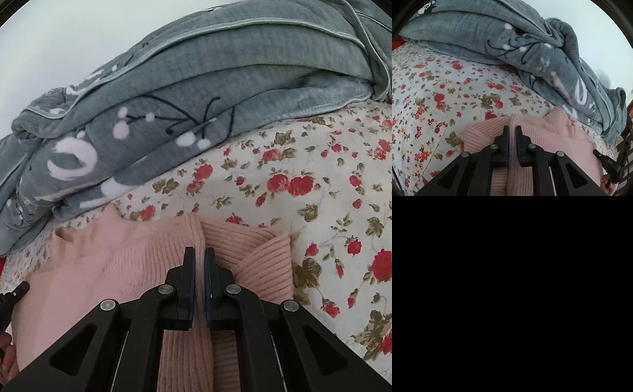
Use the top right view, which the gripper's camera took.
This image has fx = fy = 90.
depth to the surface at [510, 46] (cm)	17
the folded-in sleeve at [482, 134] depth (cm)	11
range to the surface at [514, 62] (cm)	20
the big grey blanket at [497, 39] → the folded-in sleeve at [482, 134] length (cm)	18
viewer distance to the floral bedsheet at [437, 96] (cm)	11
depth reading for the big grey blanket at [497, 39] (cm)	16
